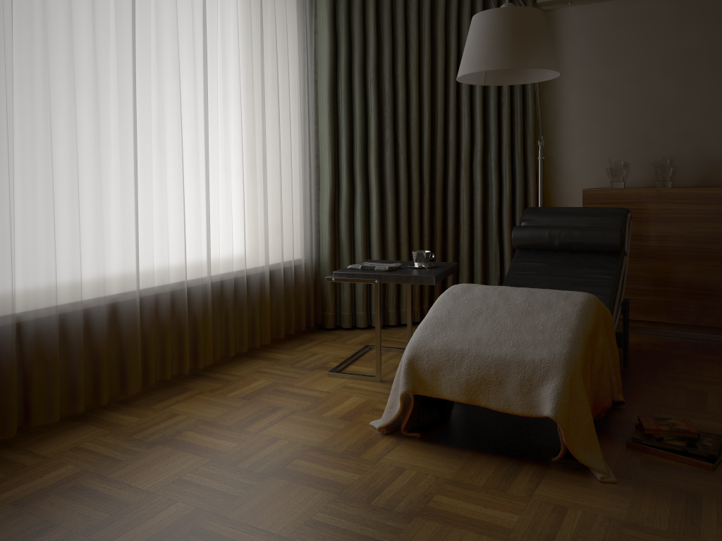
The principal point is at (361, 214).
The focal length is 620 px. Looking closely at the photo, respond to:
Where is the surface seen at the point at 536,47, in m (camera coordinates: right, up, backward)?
(0.72, 0.69, -2.56)

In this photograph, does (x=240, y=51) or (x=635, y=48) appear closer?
(x=240, y=51)

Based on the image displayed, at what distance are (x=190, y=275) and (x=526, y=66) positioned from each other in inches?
72.9

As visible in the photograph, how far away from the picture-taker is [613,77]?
425 cm

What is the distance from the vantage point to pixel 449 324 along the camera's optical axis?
2354 millimetres

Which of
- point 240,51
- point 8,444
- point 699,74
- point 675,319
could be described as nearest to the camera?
point 8,444

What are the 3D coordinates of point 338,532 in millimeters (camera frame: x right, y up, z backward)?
(-61, -868, -1697)

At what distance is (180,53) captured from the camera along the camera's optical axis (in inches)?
118

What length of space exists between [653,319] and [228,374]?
254 centimetres

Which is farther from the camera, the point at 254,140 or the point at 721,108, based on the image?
the point at 721,108

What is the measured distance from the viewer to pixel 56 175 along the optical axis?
8.03ft

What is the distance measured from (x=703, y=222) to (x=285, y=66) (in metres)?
2.62

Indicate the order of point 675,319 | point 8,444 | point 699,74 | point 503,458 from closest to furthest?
point 503,458 < point 8,444 < point 675,319 < point 699,74

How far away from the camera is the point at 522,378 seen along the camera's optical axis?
6.80 feet

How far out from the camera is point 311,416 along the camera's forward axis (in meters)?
2.55

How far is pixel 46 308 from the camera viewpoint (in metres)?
2.39

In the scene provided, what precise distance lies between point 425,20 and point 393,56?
1.02 feet

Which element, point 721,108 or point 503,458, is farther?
point 721,108

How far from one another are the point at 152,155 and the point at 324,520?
5.89ft

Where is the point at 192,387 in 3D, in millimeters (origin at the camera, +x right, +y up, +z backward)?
(-791, -816, -2930)

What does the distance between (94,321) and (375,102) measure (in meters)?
2.17

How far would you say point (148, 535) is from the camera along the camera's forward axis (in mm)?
1699

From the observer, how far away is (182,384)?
2.97m
